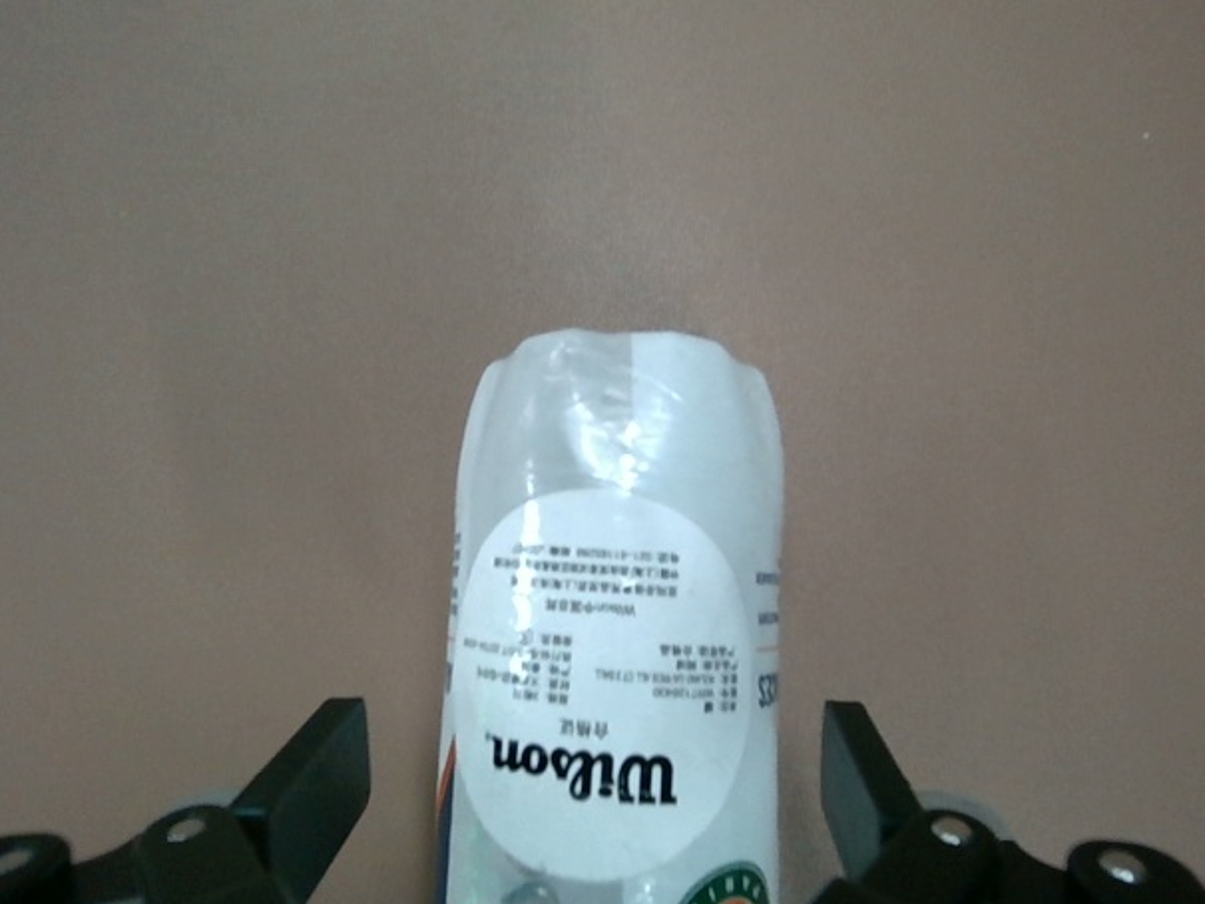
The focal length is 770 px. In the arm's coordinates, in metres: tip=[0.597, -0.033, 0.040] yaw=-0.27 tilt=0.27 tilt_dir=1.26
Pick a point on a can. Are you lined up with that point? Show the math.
Can: pixel (616, 626)
Going straight down, the gripper lands at: (595, 746)
Offset right in the image ~ 0.005 m
Offset up in the image ~ 0.025 m
Image right, in the arm's axes = (cos(yaw), sin(yaw)) = (cos(-0.27), sin(-0.27)) = (0.964, -0.267)
Image up, in the arm's axes = (-sin(yaw), cos(yaw)) = (0.267, 0.964)
Move = offset right * image right + offset up * image up = 0.005 * (0.964, -0.267) + 0.025 * (0.267, 0.964) = (0.011, 0.023) m
Goal = tip + move = (0.597, -0.033) + (0.011, 0.023) = (0.608, -0.010) m
Distance to move = sqrt(0.011**2 + 0.023**2) = 0.025 m
Lined up (within 0.02 m)? 0.025 >= 0.02, so no
